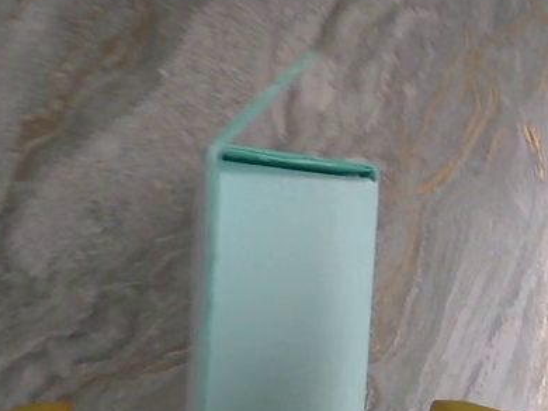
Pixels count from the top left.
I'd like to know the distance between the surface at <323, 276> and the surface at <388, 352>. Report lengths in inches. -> 4.7 inches.
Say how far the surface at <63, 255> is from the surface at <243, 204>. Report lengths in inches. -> 5.6 inches.
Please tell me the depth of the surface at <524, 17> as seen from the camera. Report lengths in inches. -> 9.1 inches.
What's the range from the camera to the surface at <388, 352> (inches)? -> 9.1 inches.
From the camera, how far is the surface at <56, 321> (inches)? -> 9.2 inches.
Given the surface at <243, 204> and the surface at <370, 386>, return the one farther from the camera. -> The surface at <370, 386>.
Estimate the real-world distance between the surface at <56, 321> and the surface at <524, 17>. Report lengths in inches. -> 9.2 inches.
